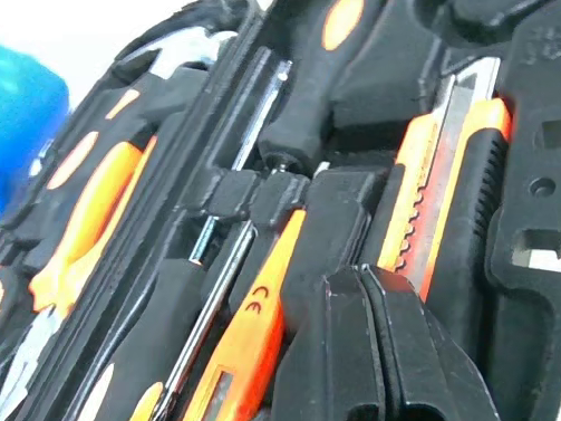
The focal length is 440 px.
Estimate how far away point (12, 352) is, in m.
0.165
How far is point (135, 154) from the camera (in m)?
0.207
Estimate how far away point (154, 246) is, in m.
0.156
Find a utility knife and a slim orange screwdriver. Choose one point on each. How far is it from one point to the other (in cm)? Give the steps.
Utility knife: at (448, 178), depth ≈ 11.2 cm
Slim orange screwdriver: at (242, 363), depth ≈ 11.3 cm
Difference in the image plane ≈ 7.1 cm
Depth difference = 11.3 − 11.2 = 0.1 cm
Distance = √(difference in the image plane² + depth difference²) = √(7.1² + 0.1²) = 7.1 cm
